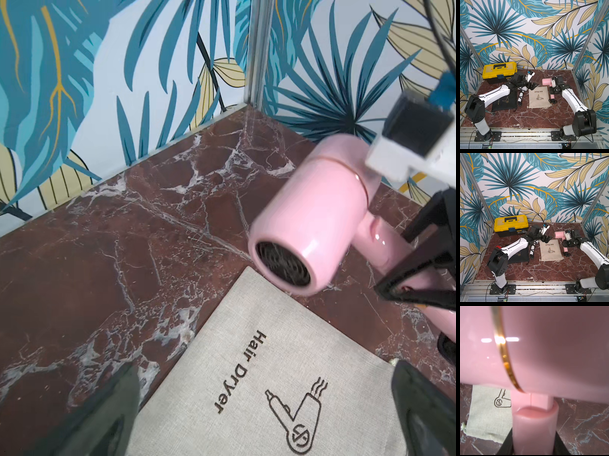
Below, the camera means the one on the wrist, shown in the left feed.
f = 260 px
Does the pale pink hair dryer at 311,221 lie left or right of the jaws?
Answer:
Going by the photo, right.
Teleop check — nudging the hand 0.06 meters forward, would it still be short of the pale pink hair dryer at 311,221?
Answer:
Yes.
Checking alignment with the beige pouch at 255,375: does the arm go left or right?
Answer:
Hmm, left.
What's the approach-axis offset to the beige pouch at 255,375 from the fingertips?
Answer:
Estimated 12.7 centimeters.
